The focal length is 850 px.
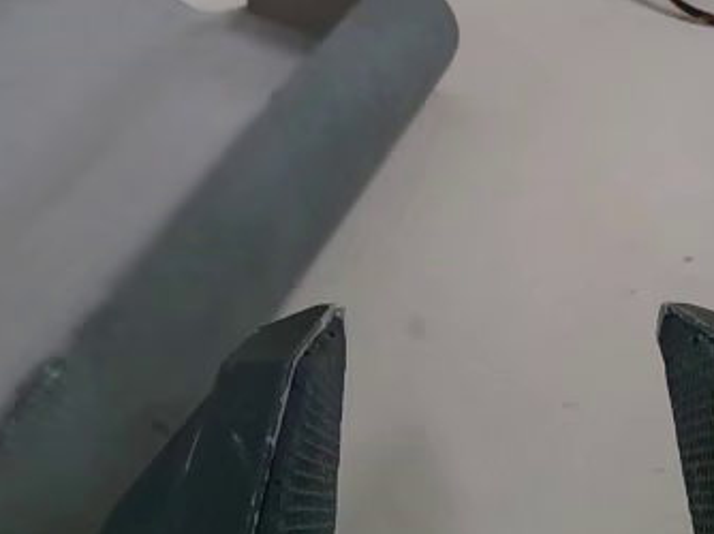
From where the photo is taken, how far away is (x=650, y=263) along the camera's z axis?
0.175m

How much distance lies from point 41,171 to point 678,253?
14.3cm

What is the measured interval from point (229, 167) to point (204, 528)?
0.328 ft

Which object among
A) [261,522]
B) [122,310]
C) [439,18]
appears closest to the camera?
[261,522]

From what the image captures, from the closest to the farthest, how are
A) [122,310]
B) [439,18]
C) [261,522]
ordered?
[261,522], [122,310], [439,18]

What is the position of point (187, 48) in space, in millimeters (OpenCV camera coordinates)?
(-44, -57, 224)

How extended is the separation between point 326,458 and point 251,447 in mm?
21

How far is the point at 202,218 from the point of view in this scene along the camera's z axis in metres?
0.148

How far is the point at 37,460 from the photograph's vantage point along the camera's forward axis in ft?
0.392

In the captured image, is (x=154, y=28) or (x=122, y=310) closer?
(x=122, y=310)

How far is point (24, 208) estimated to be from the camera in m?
0.189

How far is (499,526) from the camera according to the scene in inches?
5.45

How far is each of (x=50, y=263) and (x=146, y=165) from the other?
32 millimetres

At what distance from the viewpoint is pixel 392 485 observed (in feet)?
0.478

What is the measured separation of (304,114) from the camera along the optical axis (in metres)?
0.166

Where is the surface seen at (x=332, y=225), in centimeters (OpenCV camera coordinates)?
(-0.5, -0.9, 17.3)

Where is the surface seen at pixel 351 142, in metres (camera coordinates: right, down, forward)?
(-0.001, -0.026, 0.173)

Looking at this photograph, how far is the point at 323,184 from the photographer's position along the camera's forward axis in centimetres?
16.7

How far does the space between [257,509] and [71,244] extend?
13.2 centimetres

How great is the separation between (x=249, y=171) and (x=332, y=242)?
33mm

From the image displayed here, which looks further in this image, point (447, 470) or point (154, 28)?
point (154, 28)

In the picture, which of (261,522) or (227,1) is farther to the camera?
(227,1)

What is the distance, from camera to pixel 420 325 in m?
0.168
